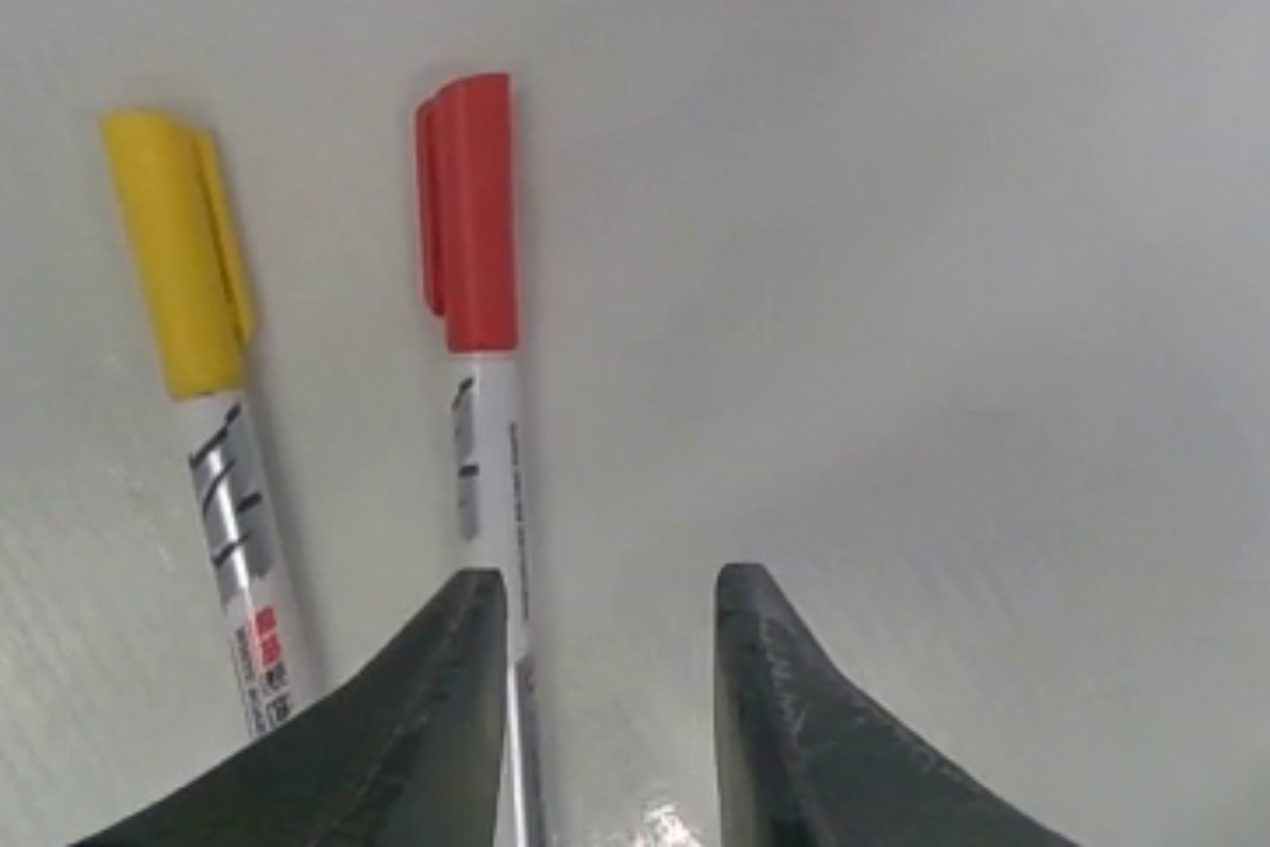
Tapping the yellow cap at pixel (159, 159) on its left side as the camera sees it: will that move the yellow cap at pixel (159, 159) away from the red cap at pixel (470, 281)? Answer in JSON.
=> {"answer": "no"}
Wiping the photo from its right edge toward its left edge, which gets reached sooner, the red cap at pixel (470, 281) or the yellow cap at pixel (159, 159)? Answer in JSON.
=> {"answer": "the red cap"}
